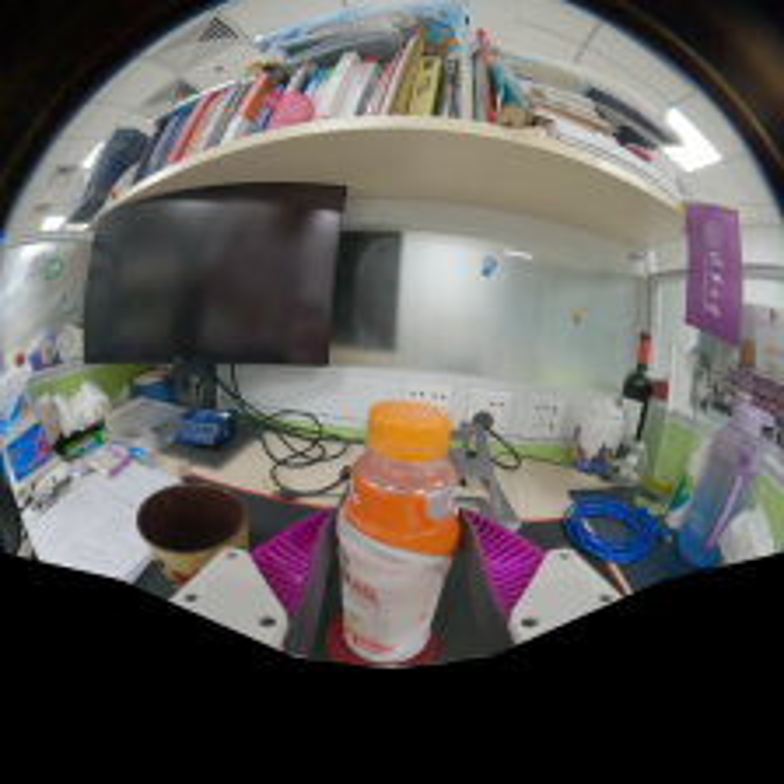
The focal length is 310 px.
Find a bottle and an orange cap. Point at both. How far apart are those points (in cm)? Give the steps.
Bottle: at (397, 530), depth ≈ 12.2 cm
Orange cap: at (407, 432), depth ≈ 12.0 cm
Offset in the image plane ≈ 4.4 cm
Depth offset = 12.2 − 12.0 = 0.2 cm
Straight-line distance = √(offset in the image plane² + depth offset²) = √(4.4² + 0.2²) = 4.4 cm
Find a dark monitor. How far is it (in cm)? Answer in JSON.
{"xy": [225, 274], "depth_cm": 42.7}
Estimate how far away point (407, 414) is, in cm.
13.2
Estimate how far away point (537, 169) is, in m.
0.291
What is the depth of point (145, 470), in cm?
32.9
